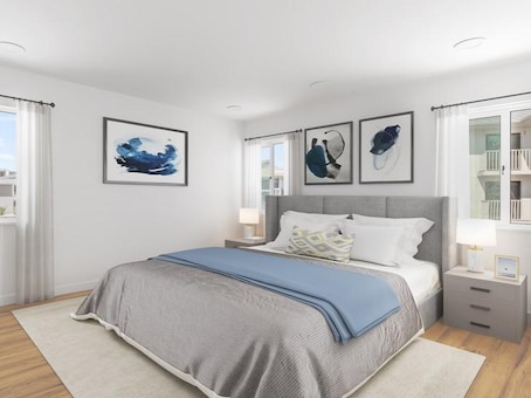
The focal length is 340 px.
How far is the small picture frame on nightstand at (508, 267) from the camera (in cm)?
299.4
